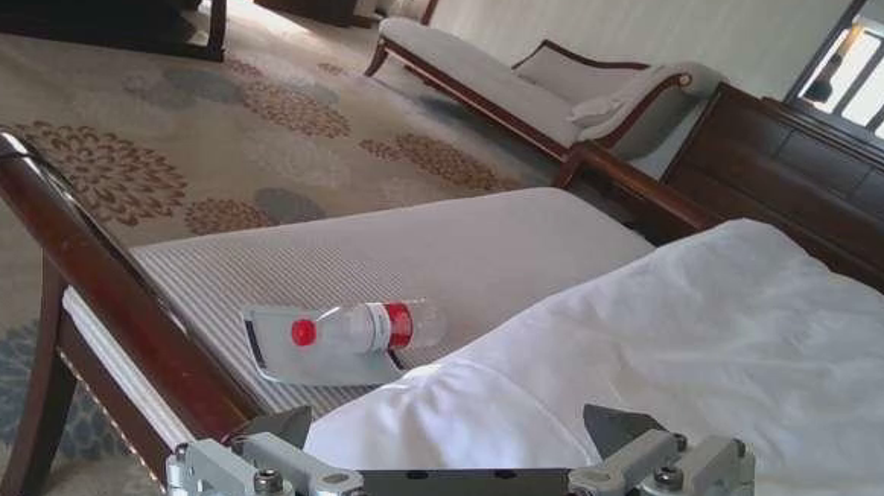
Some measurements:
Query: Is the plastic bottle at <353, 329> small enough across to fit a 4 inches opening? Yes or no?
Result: yes
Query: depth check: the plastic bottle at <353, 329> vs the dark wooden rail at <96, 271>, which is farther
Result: It would be the plastic bottle.
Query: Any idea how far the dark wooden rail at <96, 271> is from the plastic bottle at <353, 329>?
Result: Approximately 31.0 centimeters.
